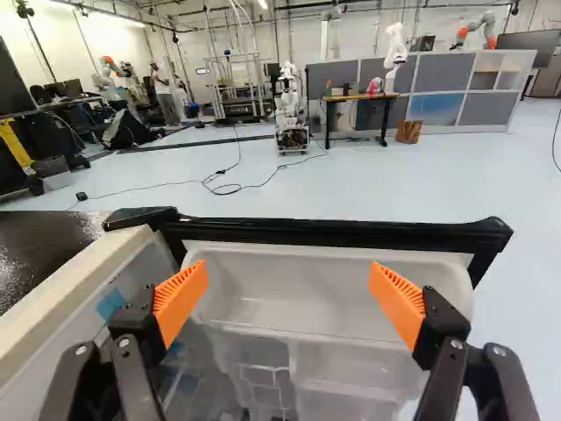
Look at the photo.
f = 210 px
Input: How far off is the moulded shelves @ <289, 303> from whoever took this picture?
Output: Its depth is about 0.36 m.
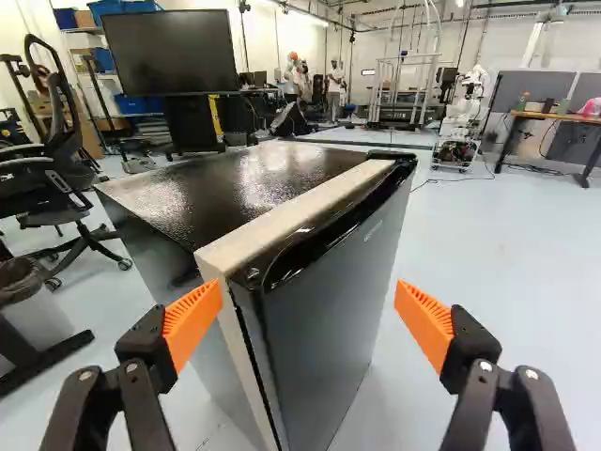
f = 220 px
Input: How far off is the fridge door @ <328, 310> from whoever took this picture?
Output: Its depth is about 0.31 m.
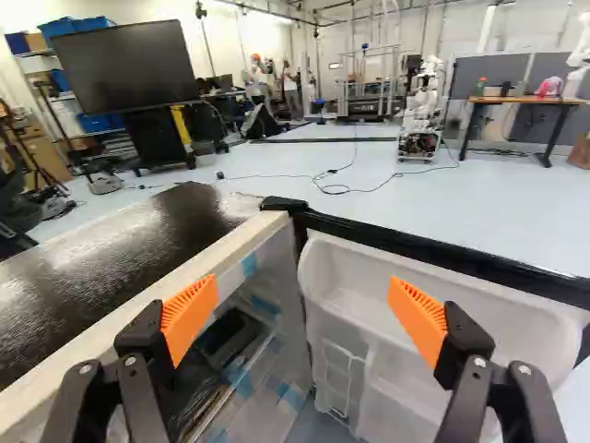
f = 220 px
Input: How far off is the spot at pixel <142, 112> from whoever took this picture?
Output: Its depth is about 3.17 m.
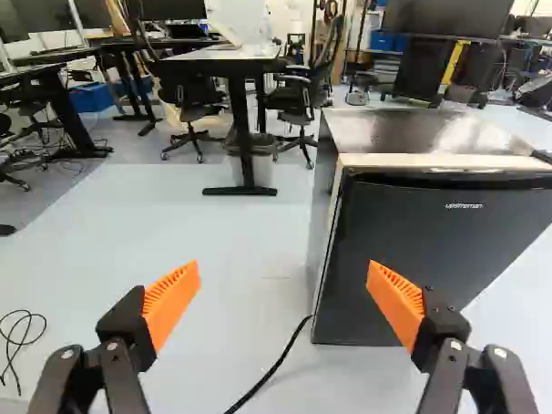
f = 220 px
Input: How far off is the light strip @ <384, 160> from whoever took this picture?
Output: Its depth is about 0.42 m.
